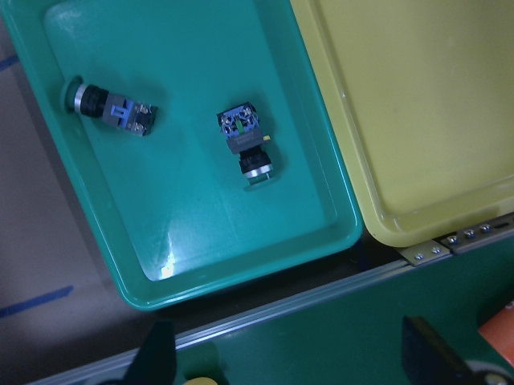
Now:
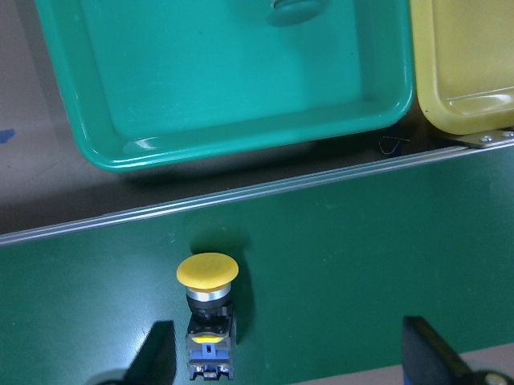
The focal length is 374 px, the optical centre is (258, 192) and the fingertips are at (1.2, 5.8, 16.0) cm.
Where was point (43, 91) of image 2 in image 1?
[91, 256]
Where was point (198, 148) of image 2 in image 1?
[209, 284]
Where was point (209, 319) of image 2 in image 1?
out of view
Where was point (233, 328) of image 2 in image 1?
out of view
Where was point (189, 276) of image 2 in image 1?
out of view
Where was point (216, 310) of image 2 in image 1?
out of view
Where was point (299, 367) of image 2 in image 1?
out of view
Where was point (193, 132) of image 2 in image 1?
[204, 269]
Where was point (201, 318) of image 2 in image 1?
out of view
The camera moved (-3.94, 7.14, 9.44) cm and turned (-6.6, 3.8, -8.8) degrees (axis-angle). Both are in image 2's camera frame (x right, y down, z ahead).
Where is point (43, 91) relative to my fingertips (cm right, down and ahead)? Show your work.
In image 1: (91, 256)
Lens distortion: small
Without the rotation = (91, 256) rotated by (6.6, -3.8, 8.8) degrees = (57, 185)
Disparity in y = 185 - 91 = 94 px
Pixels from centre = 185 - 192 = -7 px
Depth = (focal length * move down - pixels from centre * move ahead) / disparity = (374 * 7.14 - (-7) * 9.44) / 94 = (2670.36 - (-66.08)) / 94 = 2736.44 / 94 = 29.1 cm
Right of the camera = (x - centre x) * depth / focal length = (43 - 258) * 29.1 / 374 = -16.7 cm
Down from the camera = (y - centre y) * depth / focal length = (91 - 192) * 29.1 / 374 = -7.9 cm
From the fingertips = (right, down, depth) - fingertips = (-16.7, -7.9, 29.1) - (1.2, 5.8, 16.0) = (-17.9, -13.7, 13.1) cm
Between the fingers? no
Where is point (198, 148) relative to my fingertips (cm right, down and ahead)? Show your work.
In image 1: (209, 284)
Lens distortion: small
Without the rotation = (209, 284) rotated by (6.6, -3.8, 8.8) degrees = (175, 230)
Disparity in y = 230 - 148 = 82 px
Pixels from centre = 230 - 192 = 38 px
Depth = (focal length * move down - pixels from centre * move ahead) / disparity = (374 * 7.14 - 38 * 9.44) / 82 = (2670.36 - 358.72) / 82 = 2311.64 / 82 = 28.2 cm
Right of the camera = (x - centre x) * depth / focal length = (198 - 258) * 28.2 / 374 = -4.5 cm
Down from the camera = (y - centre y) * depth / focal length = (148 - 192) * 28.2 / 374 = -3.3 cm
From the fingertips = (right, down, depth) - fingertips = (-4.5, -3.3, 28.2) - (1.2, 5.8, 16.0) = (-5.7, -9.1, 12.2) cm
Between the fingers? no
